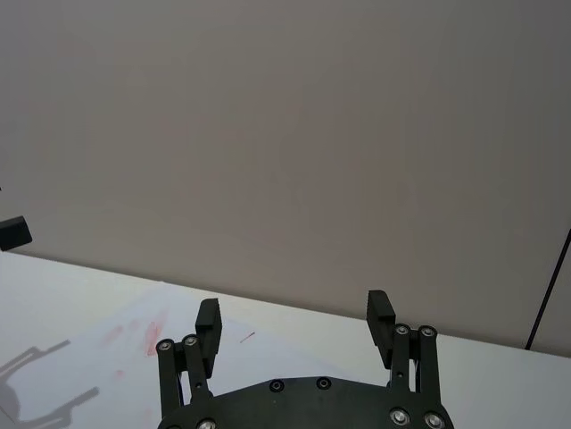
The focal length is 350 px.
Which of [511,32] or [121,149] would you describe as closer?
[511,32]

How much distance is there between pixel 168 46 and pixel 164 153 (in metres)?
0.124

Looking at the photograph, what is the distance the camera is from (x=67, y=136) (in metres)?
0.464

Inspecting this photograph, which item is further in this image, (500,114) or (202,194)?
(202,194)

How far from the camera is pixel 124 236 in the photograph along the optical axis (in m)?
0.505

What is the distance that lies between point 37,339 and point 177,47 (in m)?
0.368

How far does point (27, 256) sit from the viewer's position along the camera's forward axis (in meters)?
0.556

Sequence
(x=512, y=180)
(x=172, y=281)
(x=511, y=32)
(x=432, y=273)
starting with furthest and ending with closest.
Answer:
(x=172, y=281) > (x=432, y=273) > (x=512, y=180) > (x=511, y=32)

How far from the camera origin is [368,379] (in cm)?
36.2

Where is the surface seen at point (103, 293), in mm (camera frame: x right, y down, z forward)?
(-250, 107, 473)

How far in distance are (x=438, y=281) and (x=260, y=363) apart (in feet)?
0.767

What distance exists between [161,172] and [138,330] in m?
0.196

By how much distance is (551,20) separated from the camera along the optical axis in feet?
1.034

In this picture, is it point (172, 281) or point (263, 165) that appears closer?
point (263, 165)

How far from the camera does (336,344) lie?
40.4cm

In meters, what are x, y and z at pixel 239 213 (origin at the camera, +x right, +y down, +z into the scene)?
(-0.061, -0.002, 0.451)

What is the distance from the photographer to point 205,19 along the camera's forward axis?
1.236 feet

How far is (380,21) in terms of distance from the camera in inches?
13.47

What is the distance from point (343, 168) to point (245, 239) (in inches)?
6.25

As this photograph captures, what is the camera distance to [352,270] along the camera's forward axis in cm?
44.7

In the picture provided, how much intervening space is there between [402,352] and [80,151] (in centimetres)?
48.1

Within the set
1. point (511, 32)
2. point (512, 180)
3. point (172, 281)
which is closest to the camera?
point (511, 32)

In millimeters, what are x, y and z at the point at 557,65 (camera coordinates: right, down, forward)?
(255, -141, 328)
